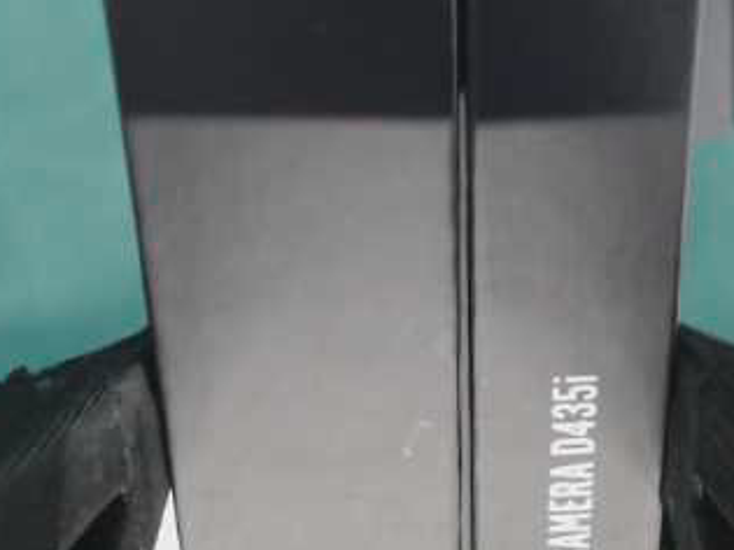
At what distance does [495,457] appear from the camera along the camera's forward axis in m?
0.16

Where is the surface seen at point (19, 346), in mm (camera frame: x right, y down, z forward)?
(-115, 24, 493)

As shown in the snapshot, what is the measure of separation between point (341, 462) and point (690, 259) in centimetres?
37.1

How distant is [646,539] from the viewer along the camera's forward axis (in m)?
0.16

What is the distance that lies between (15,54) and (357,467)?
310mm

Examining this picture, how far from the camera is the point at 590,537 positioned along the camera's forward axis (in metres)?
0.16

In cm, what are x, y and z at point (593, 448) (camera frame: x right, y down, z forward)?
(2.4, 1.9, 15.9)

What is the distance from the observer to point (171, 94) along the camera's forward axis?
0.14 metres

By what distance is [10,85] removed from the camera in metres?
0.45

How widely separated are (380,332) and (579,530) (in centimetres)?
3.3

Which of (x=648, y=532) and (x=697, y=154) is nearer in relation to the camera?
(x=648, y=532)

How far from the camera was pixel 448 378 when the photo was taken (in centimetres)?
15.6

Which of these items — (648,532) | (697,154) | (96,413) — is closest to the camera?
(96,413)

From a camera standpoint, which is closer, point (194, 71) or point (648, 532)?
point (194, 71)

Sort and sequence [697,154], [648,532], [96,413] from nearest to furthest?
[96,413], [648,532], [697,154]

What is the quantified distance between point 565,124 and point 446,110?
0.45 inches

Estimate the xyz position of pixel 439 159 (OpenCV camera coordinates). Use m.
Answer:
(0.007, -0.011, 0.145)

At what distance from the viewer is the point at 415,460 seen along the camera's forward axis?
16.1 cm

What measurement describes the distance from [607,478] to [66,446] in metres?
0.06

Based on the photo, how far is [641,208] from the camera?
0.481 feet

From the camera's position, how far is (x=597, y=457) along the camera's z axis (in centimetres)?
15.9
